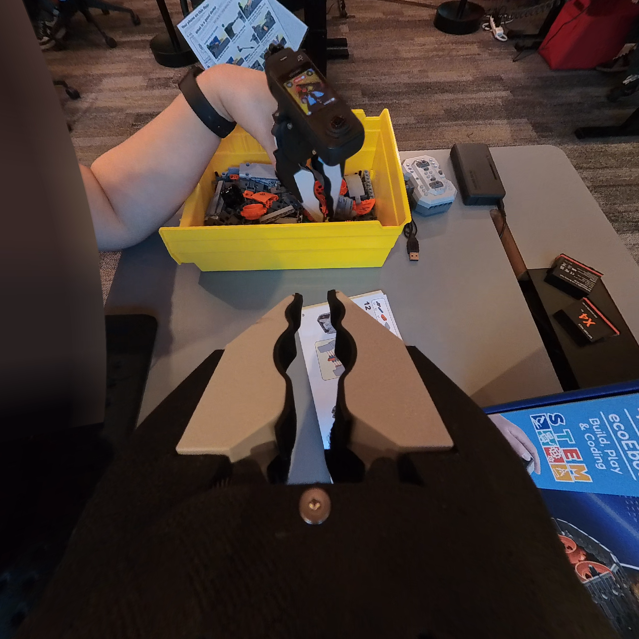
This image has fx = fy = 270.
Along the camera's viewing axis, the point at (x=543, y=296) is 368 mm out.
The distance from the camera to the point at (x=485, y=43) minus the distance to the point at (x=316, y=447) comes out to 1783 mm.
Measured from the camera, the point at (x=363, y=43) is 2121 mm away.
The camera is separated from the point at (x=283, y=92) by 246 mm.
Between the point at (x=587, y=209) and the point at (x=627, y=579), the one that lies farther from the camera is the point at (x=587, y=209).
A string stretched from the point at (x=363, y=43) to the point at (x=283, y=92) would measure 2752 mm.
Straight-line distance, the point at (x=543, y=296) to the point at (x=587, y=209): 201 mm.
